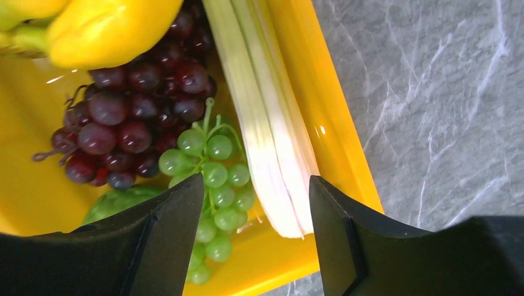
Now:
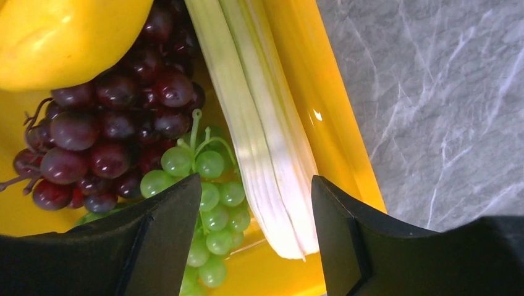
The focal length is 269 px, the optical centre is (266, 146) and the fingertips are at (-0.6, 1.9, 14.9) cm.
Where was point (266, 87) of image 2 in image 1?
[270, 78]
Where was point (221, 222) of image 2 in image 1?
[228, 200]
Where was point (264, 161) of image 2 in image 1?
[267, 144]
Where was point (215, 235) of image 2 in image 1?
[222, 211]
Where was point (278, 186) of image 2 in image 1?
[280, 167]
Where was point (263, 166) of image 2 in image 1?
[267, 149]
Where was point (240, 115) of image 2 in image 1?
[247, 102]
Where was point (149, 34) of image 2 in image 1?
[173, 31]
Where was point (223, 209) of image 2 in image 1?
[231, 188]
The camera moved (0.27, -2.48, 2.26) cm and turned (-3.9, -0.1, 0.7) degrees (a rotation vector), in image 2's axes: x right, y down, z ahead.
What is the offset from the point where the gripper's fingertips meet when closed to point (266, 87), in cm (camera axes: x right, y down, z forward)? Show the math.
In image 1: (270, 78)
Lens distortion: small
With the camera's turn undone = (270, 78) rotated by (3.9, 0.1, -0.7) degrees = (270, 58)
Shift in y = 58 - 87 = -29 px
Pixels from centre = 58 - 146 = -88 px
Depth = (focal length * move down - pixels from centre * move ahead) / shift = (269 * (-2.48) - (-88) * 2.26) / (-29) = (-667.12 - (-198.88)) / (-29) = -468.24 / (-29) = 16.1 cm
Right of the camera = (x - centre x) * depth / focal length = (266 - 266) * 16.1 / 269 = 0.0 cm
Down from the camera = (y - centre y) * depth / focal length = (87 - 146) * 16.1 / 269 = -3.5 cm
From the fingertips = (right, down, depth) - fingertips = (0.0, -3.5, 16.1) - (-0.6, 1.9, 14.9) = (0.6, -5.4, 1.2) cm
Between the fingers? no
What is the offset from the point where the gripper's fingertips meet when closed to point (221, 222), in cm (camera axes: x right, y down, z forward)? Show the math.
In image 1: (228, 200)
Lens distortion: small
With the camera's turn undone = (228, 200) rotated by (3.9, 0.1, -0.7) degrees = (229, 182)
Shift in y = 182 - 222 = -40 px
Pixels from centre = 182 - 146 = 36 px
Depth = (focal length * move down - pixels from centre * move ahead) / shift = (269 * (-2.48) - 36 * 2.26) / (-40) = (-667.12 - 81.36) / (-40) = -748.48 / (-40) = 18.7 cm
Right of the camera = (x - centre x) * depth / focal length = (221 - 266) * 18.7 / 269 = -3.1 cm
Down from the camera = (y - centre y) * depth / focal length = (222 - 146) * 18.7 / 269 = 5.3 cm
From the fingertips = (right, down, depth) - fingertips = (-3.1, 5.3, 18.7) - (-0.6, 1.9, 14.9) = (-2.5, 3.4, 3.8) cm
Between the fingers? no
